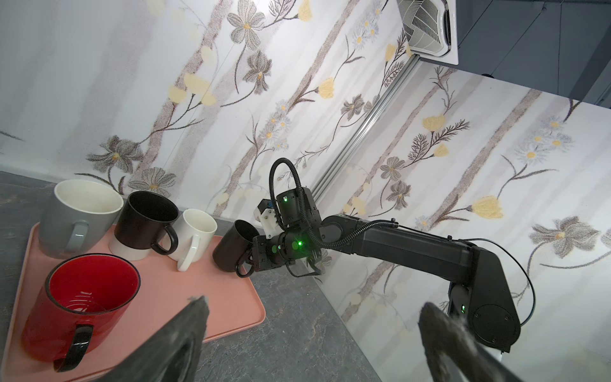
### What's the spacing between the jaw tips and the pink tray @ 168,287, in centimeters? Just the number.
44.8

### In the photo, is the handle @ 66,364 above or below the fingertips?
Below.

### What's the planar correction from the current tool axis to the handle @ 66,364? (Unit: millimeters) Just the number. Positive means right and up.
[-250, -159]

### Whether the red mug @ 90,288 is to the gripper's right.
No.

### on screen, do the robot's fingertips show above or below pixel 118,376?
Above.

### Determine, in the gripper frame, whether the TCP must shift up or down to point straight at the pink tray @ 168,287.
down

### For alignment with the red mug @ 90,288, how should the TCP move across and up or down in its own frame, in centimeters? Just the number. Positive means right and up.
[-31.5, -16.7]

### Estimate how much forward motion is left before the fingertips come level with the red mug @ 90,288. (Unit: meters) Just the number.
0.154

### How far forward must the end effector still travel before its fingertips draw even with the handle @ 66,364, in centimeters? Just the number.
6.2

